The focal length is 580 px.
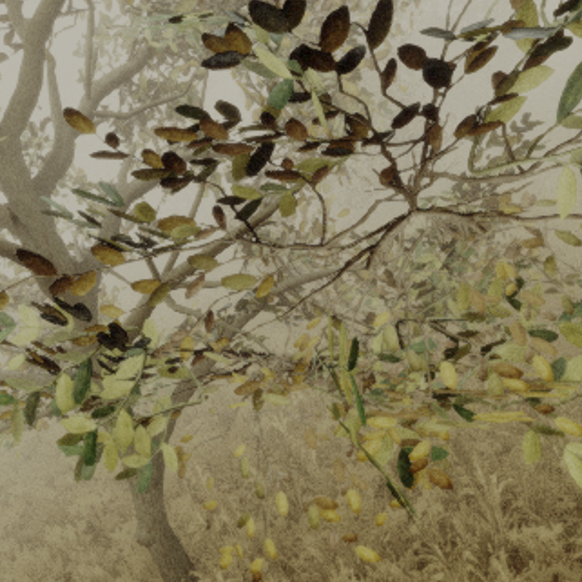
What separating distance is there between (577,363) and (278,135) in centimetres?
117

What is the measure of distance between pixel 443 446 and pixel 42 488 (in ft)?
25.2

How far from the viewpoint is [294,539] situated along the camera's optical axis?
17.9 ft

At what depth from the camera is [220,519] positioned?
544 centimetres

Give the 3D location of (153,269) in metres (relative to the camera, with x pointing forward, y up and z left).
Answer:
(3.17, 0.11, 0.78)

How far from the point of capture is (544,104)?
25.2 m

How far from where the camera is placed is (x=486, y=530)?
15.7 ft

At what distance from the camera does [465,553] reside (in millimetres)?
3949

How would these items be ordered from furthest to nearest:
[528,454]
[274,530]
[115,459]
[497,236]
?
[497,236]
[274,530]
[115,459]
[528,454]

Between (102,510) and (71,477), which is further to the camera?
(71,477)

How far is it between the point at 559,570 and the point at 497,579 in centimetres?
39

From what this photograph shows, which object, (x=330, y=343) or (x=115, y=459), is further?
(x=115, y=459)

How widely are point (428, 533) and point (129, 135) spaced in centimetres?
479

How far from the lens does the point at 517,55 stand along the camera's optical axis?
107 feet

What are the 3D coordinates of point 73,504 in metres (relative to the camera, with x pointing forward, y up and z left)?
(6.73, -2.72, 2.77)

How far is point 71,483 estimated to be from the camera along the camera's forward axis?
7.94 meters

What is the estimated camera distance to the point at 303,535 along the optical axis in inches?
203

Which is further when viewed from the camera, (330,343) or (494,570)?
(494,570)

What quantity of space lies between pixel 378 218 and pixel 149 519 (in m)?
13.0

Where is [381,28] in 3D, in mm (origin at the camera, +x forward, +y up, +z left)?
(1553, 610, -191)

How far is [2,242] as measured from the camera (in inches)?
120

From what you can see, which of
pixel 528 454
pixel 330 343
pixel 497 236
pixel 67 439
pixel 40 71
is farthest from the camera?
pixel 497 236

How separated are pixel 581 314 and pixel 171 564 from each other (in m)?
3.99
